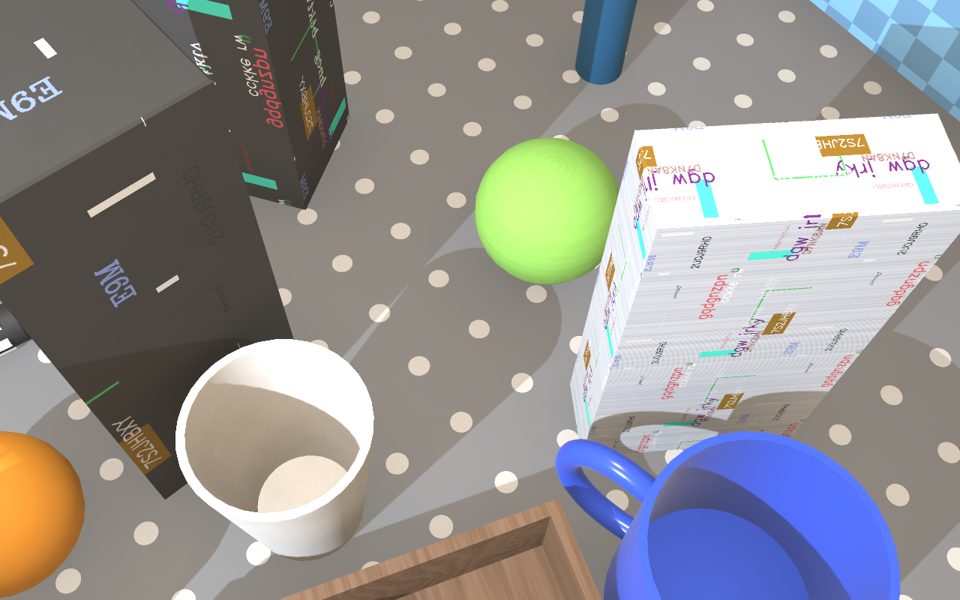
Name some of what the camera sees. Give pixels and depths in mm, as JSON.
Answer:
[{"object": "cup", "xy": [280, 445], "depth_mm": 382}, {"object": "ball", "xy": [546, 210], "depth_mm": 393}]

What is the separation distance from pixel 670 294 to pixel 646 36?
0.29 metres

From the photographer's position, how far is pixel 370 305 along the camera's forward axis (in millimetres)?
437

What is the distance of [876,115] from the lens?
0.51m

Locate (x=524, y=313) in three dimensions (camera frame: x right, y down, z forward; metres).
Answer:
(0.021, 0.006, 0.437)

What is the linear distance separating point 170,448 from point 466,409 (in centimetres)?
12.5

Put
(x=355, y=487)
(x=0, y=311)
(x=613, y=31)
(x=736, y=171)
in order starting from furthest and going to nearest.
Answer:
(x=613, y=31)
(x=0, y=311)
(x=355, y=487)
(x=736, y=171)

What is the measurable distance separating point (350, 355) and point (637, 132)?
200 millimetres

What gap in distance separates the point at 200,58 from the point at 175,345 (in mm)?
136

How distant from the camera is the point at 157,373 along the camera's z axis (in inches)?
12.58

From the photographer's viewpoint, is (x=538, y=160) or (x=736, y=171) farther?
(x=538, y=160)

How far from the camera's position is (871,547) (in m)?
0.32

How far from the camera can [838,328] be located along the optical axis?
31.6 cm

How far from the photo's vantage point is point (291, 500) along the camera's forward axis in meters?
0.39

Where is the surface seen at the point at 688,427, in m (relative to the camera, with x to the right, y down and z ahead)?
(0.085, 0.052, 0.382)

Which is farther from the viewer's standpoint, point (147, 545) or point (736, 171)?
point (147, 545)

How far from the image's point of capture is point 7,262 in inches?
9.39

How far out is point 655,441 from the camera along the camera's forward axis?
39.3 cm
